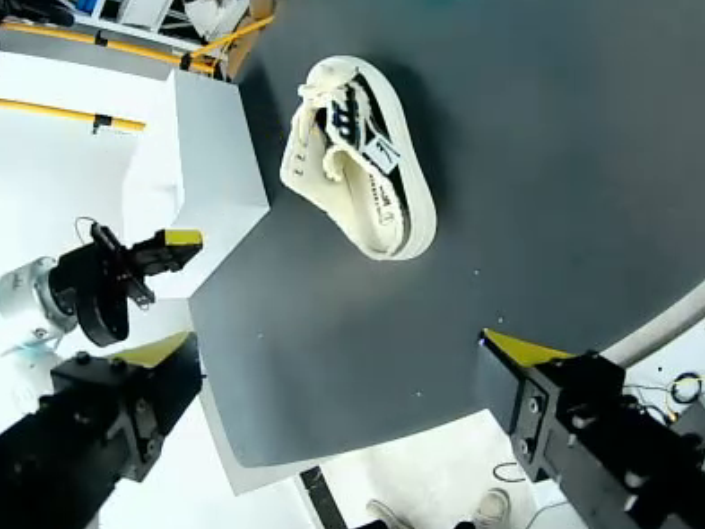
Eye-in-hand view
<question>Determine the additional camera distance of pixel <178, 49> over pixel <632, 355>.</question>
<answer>1342 mm</answer>
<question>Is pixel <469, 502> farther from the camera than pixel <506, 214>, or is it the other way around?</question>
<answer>Pixel <469, 502></answer>
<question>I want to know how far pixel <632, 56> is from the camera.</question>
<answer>215 mm</answer>
